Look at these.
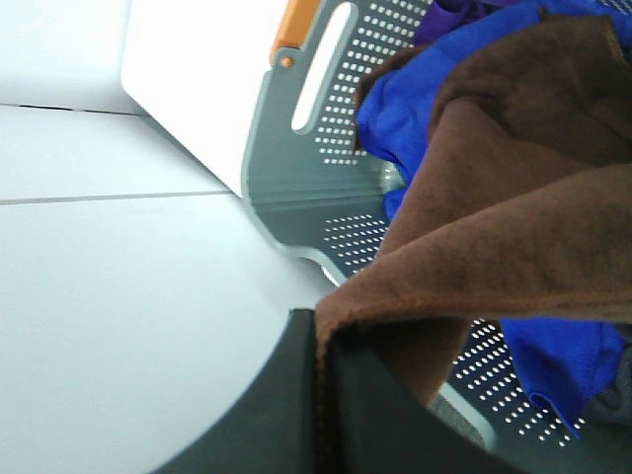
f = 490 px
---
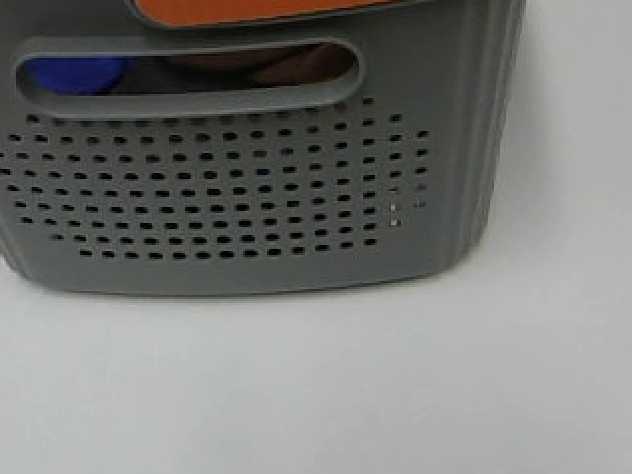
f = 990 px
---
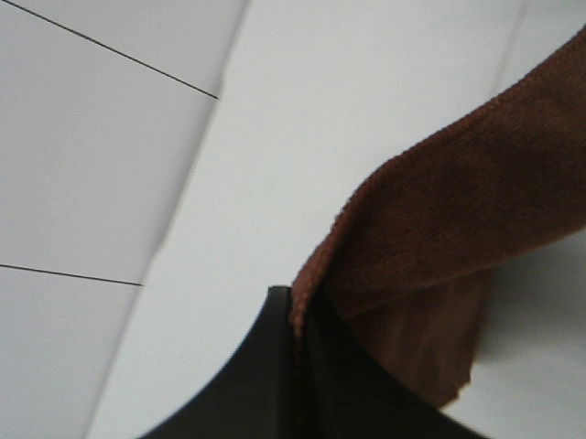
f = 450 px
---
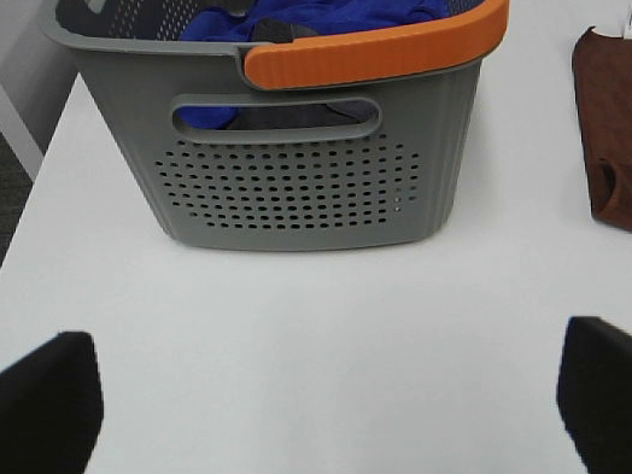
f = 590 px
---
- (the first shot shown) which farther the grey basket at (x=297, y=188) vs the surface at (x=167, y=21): the surface at (x=167, y=21)
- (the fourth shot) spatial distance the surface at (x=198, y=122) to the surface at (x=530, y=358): 292 millimetres
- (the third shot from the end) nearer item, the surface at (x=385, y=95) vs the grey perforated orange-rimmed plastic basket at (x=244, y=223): the surface at (x=385, y=95)
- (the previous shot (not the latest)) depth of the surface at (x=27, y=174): 610 millimetres
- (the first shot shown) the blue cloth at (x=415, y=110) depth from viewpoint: 439 millimetres
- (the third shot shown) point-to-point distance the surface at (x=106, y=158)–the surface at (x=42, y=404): 389 millimetres
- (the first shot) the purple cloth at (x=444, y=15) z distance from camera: 416 millimetres
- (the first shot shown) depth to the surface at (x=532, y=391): 338 millimetres
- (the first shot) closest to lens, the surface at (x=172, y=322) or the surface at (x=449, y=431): the surface at (x=449, y=431)
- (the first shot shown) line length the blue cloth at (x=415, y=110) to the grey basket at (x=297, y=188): 128 millimetres
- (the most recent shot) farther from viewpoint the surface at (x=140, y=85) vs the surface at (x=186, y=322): the surface at (x=186, y=322)
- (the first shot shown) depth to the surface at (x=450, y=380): 344 millimetres
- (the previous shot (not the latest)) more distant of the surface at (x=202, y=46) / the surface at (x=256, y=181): the surface at (x=202, y=46)
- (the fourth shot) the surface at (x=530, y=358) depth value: 386 millimetres
